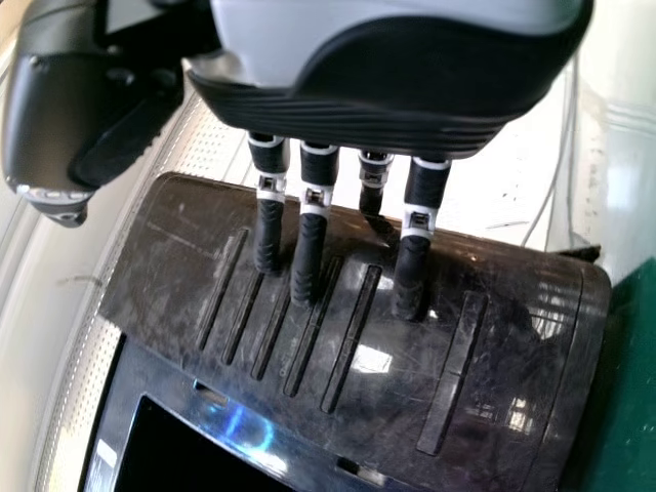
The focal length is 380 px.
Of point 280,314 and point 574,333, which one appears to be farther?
point 280,314

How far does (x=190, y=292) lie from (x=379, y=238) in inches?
3.77

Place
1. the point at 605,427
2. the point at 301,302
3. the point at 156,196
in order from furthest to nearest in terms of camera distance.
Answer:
1. the point at 156,196
2. the point at 301,302
3. the point at 605,427

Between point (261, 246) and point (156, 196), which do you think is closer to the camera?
point (261, 246)

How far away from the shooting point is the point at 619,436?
8.4 centimetres

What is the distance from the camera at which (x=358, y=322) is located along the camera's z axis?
143 millimetres

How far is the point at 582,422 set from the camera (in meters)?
0.108

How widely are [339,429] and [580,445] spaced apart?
0.091 metres

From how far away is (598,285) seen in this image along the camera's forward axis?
115 mm

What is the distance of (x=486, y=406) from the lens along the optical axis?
115mm

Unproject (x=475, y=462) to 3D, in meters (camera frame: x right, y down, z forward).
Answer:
(0.046, 0.084, 0.109)

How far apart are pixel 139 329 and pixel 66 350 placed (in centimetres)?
60.2

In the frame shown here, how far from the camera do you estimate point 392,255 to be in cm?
14.8

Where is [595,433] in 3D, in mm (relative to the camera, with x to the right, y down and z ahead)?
(90, 75, 100)

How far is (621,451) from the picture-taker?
78mm

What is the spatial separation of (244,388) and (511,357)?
4.24 inches

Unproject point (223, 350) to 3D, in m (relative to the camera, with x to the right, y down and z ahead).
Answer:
(-0.052, 0.057, 0.156)

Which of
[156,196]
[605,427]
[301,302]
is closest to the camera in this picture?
[605,427]

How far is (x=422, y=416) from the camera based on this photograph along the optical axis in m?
0.122

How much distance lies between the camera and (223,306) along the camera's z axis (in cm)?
16.4

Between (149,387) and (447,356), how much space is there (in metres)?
0.173

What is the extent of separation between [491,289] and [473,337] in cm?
1.9

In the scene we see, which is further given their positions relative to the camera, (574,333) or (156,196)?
(156,196)
